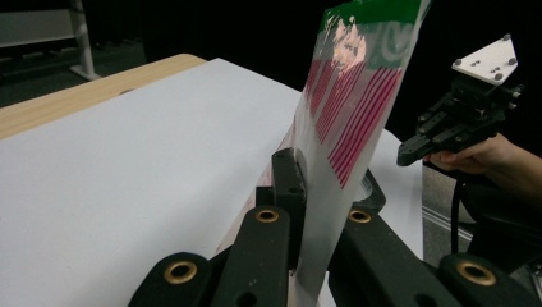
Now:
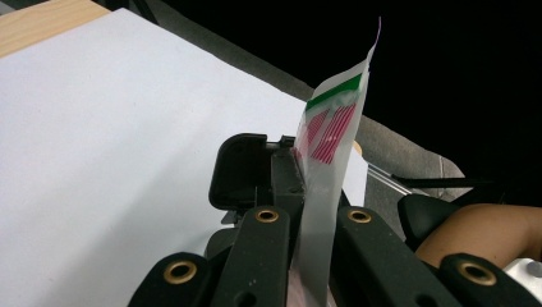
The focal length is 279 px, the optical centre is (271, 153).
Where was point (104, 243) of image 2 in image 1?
[223, 185]
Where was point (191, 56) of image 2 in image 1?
[267, 86]
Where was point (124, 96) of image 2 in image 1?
[226, 106]
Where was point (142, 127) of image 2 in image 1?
[240, 124]
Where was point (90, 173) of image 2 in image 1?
[209, 146]
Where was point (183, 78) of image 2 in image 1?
[264, 98]
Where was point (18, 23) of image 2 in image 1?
[156, 70]
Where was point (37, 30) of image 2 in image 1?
[167, 72]
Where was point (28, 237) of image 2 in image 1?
[177, 175]
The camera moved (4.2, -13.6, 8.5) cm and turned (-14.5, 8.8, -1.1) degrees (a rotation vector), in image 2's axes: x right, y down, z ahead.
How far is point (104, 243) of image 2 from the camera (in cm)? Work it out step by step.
In image 1: (223, 185)
Lens distortion: small
With the camera's turn undone = (223, 185) rotated by (14.5, -8.8, 1.1) degrees = (177, 112)
Shift in y = 112 - 243 = -131 px
Pixels from centre = 112 - 153 = -41 px
Depth = (focal length * move down - pixels from centre * move ahead) / shift = (279 * (-13.6) - (-41) * 8.5) / (-131) = (-3794.4 - (-348.5)) / (-131) = -3445.9 / (-131) = 26.3 cm
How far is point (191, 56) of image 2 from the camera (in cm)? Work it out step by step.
In image 1: (267, 86)
Lens distortion: small
With the camera's turn undone = (267, 86) rotated by (14.5, -8.8, 1.1) degrees = (223, 2)
Shift in y = 2 - 56 = -54 px
Pixels from centre = 2 - 153 = -151 px
Depth = (focal length * move down - pixels from centre * move ahead) / shift = (279 * (-13.6) - (-151) * 8.5) / (-54) = (-3794.4 - (-1283.5)) / (-54) = -2510.9 / (-54) = 46.5 cm
